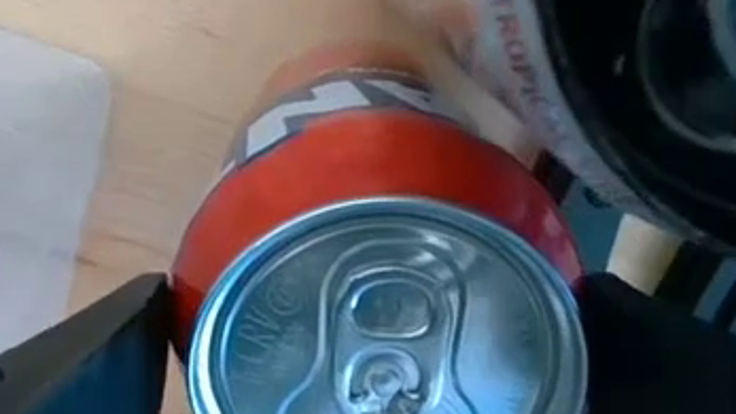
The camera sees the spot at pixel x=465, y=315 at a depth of 9.0 centimeters.
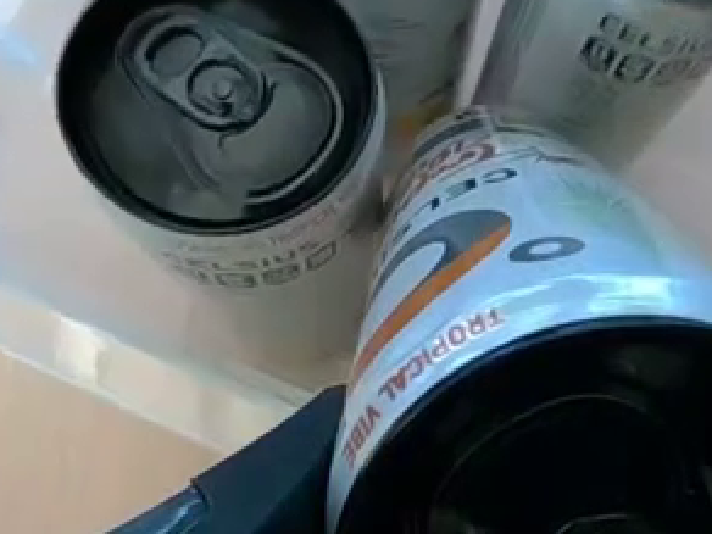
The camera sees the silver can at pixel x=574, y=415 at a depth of 7.6 centimeters.
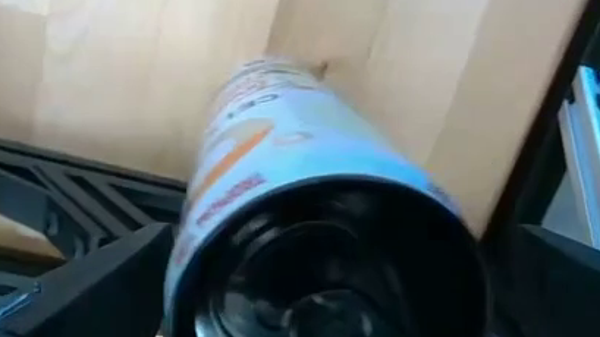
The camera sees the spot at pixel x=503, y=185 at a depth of 25.8 centimeters.
